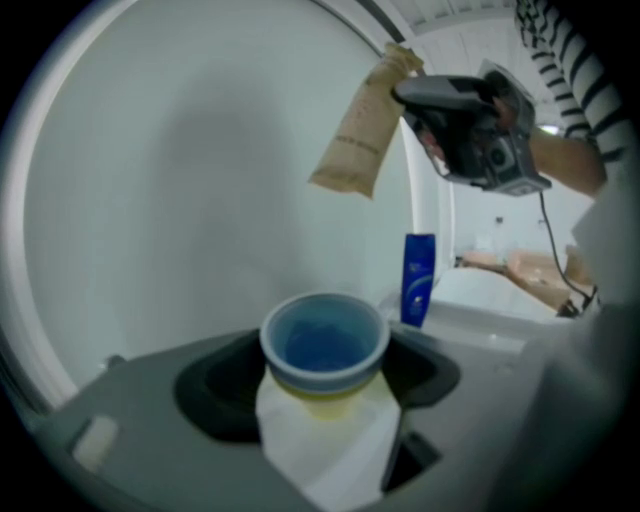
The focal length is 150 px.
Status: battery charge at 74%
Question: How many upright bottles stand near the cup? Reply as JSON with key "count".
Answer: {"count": 1}

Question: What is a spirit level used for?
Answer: A spirit level is used to check whether a surface is perfectly horizontal or vertical.

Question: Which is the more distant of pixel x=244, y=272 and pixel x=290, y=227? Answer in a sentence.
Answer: Pixel x=290, y=227 is farther.

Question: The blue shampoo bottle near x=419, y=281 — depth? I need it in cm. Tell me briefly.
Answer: 22.2 centimeters from the camera.

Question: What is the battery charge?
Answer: The battery charge is 74%.

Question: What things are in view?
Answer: There is a blue cup, a blue bottle, a tan packet, a dark handheld device with a cable, and a person's arm.

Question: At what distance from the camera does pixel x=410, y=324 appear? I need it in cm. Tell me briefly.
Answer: Approximately 23.9 centimeters.

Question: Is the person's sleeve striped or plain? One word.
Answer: Striped

